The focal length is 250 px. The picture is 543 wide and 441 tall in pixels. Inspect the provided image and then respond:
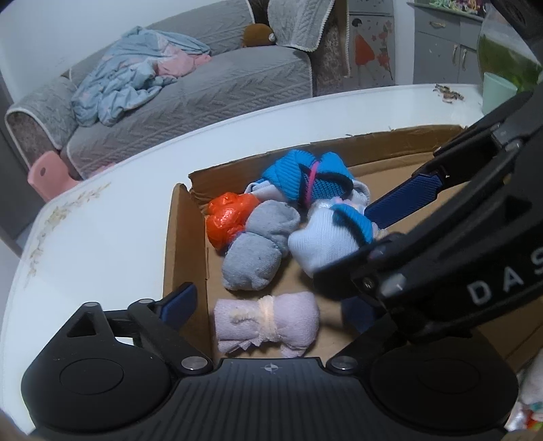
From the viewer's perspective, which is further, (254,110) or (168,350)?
(254,110)

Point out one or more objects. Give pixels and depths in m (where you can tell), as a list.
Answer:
- shallow cardboard box (185, 237): 0.190 m
- orange plastic bag (229, 217): 0.192 m
- pale pink roll (268, 322): 0.145 m
- green cup (495, 91)
- grey sofa (203, 84): 0.887 m
- grey sock roll (258, 244): 0.169 m

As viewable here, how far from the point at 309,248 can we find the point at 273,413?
0.112 m

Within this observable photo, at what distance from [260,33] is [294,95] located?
0.506 metres

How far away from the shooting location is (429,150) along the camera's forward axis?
0.242m

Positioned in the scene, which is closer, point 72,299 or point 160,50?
point 72,299

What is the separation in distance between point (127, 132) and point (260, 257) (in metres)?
0.996

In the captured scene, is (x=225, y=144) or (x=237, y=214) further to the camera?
(x=225, y=144)

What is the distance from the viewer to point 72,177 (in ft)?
2.903

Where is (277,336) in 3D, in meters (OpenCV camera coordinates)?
(0.004, 0.064, 0.144)

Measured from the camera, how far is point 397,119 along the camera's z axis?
12.86 inches

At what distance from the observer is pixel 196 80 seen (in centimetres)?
90.6

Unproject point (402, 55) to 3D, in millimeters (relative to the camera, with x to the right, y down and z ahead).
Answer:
(792, -1054, 1126)

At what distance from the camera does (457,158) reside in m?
0.112

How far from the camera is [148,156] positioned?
367mm

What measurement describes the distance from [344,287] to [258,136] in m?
0.281

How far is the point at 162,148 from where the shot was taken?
1.216 feet

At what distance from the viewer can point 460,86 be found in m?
0.418
